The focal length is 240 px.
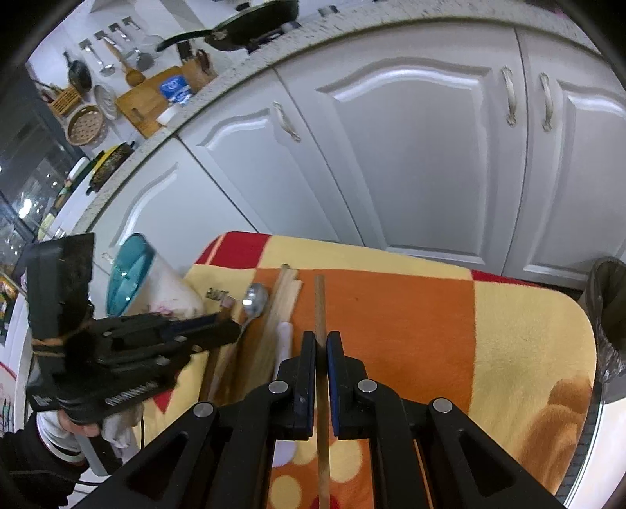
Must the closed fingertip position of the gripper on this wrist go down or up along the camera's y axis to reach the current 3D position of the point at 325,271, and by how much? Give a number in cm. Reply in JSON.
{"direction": "up", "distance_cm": 4.4}

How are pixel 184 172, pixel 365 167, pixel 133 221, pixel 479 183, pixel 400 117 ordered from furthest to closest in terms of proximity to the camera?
pixel 184 172
pixel 133 221
pixel 365 167
pixel 479 183
pixel 400 117

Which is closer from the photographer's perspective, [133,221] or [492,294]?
[492,294]

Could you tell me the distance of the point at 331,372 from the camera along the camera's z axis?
0.088m

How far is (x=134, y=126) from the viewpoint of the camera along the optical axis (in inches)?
23.67

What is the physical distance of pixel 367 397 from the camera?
2.79 inches

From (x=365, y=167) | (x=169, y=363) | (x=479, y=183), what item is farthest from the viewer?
(x=365, y=167)

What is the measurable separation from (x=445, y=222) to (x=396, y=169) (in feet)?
0.606

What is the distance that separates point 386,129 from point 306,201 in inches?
13.78

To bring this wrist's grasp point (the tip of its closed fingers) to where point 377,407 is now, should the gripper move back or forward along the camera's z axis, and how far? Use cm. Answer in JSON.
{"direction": "back", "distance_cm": 6.3}

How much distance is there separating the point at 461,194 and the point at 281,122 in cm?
42.0

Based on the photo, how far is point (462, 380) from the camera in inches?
5.82

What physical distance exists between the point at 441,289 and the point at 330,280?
0.116 meters

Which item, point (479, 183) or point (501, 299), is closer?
point (501, 299)

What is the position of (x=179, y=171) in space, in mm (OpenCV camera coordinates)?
(-442, -345, 638)

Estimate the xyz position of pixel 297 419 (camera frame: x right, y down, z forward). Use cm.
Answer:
(-0.5, 4.4, 6.5)

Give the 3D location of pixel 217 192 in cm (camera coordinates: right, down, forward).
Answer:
(-35.3, -30.8, 78.0)

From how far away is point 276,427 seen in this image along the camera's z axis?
0.212 feet

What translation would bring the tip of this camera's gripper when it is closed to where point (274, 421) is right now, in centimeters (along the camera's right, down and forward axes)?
(-1.4, 0.9, -6.3)

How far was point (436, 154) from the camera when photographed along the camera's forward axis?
1.251ft

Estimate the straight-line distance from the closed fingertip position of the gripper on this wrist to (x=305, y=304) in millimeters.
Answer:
126

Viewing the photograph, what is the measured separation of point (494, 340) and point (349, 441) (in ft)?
0.469

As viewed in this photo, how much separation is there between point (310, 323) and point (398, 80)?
15.82 inches

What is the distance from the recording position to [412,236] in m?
0.625

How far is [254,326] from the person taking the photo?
0.270 metres

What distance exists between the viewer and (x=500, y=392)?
12.6cm

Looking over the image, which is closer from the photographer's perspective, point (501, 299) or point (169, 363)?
point (169, 363)
